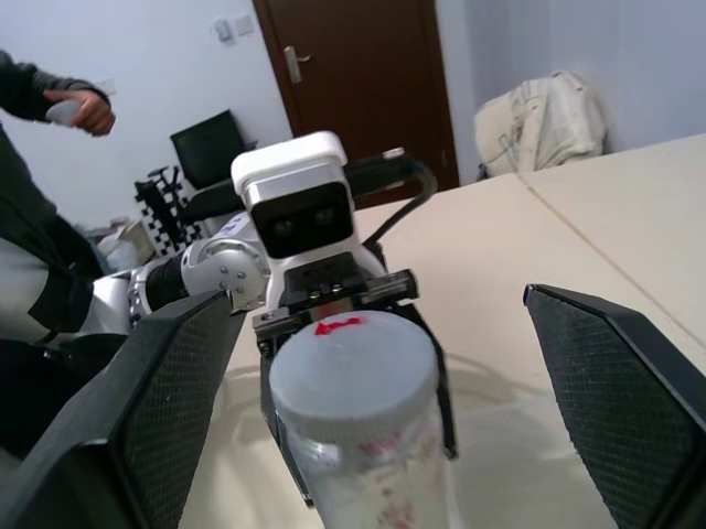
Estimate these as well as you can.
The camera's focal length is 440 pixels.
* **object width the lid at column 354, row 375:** 0.043 m
